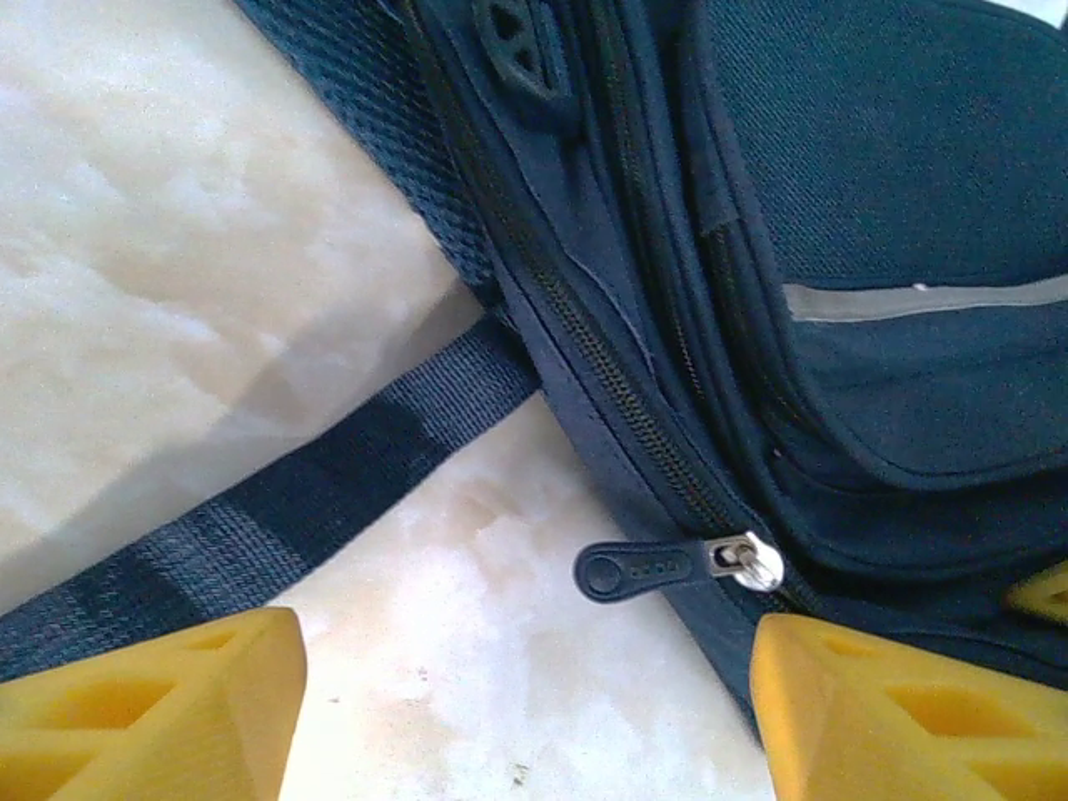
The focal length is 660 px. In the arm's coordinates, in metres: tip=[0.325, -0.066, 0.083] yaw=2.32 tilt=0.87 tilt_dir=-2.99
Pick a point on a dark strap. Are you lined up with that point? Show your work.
Dark strap: pixel (251, 516)
Where the gripper would land if it went straight down: (360, 611)
Offset right in the picture ≈ -0.026 m
Offset up in the picture ≈ 0.020 m
Picture right, in the arm's axes = (cos(yaw), sin(yaw)) = (cos(2.32), sin(2.32)) = (-0.681, 0.732)
Picture up, in the arm's axes = (-sin(yaw), cos(yaw)) = (-0.732, -0.681)
Move = offset right · picture right + offset up · picture up = -0.026 · (-0.681, 0.732) + 0.020 · (-0.732, -0.681) = (0.003, -0.033) m
Goal = tip + move = (0.325, -0.066) + (0.003, -0.033) = (0.328, -0.099) m
Distance to move = √(0.003² + (-0.033)²) = 0.033 m
Lined up (within 0.02 m)? 0.033 ≥ 0.02, so no
